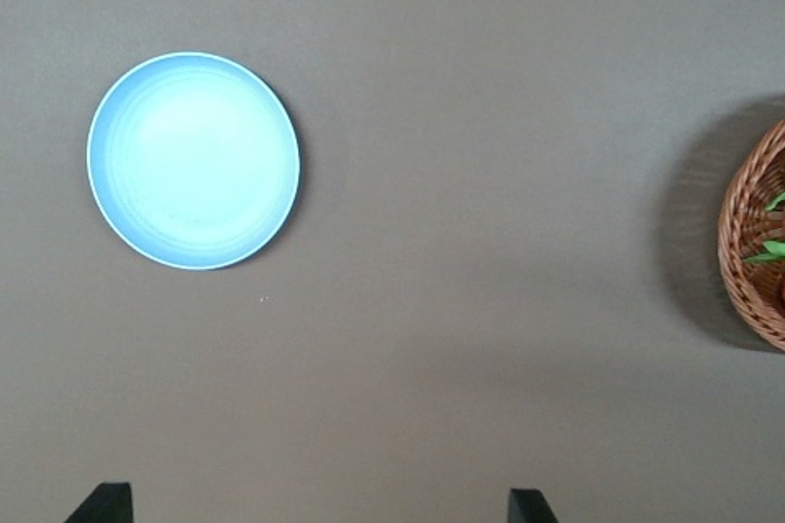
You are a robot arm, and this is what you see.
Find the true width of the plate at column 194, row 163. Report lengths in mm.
~199 mm
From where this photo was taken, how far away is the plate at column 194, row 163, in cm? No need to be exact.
~61 cm
